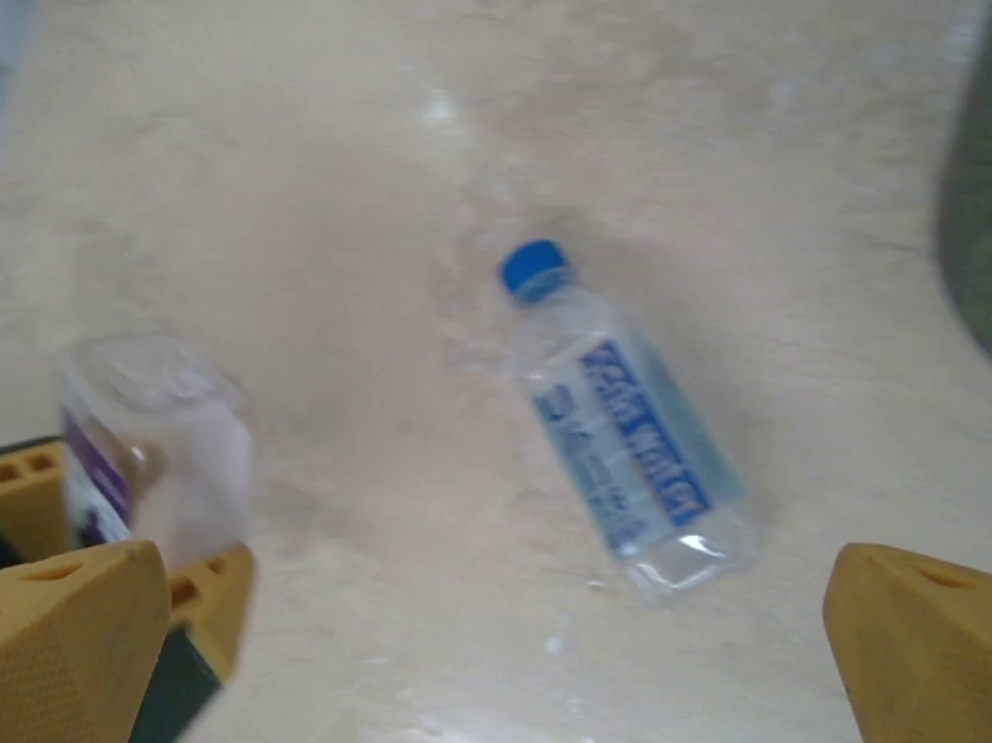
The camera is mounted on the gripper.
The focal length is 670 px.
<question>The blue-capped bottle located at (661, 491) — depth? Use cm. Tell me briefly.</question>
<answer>Maybe 24.5 centimeters.</answer>
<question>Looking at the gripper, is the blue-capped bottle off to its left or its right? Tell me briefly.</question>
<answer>I'm going with right.</answer>
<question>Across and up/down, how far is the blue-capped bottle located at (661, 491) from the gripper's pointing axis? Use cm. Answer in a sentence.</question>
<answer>It's 6.0 centimeters to the right and 8.9 centimeters down in the gripper's frame.</answer>
